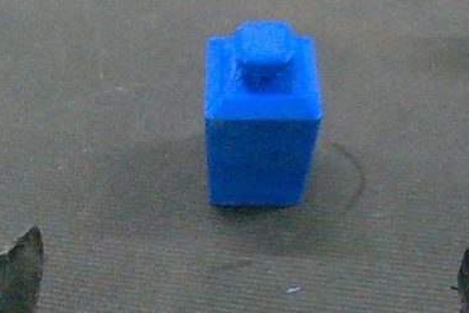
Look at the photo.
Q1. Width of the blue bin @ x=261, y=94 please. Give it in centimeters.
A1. ~4.5 centimeters

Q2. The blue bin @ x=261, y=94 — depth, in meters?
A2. ~0.199 meters

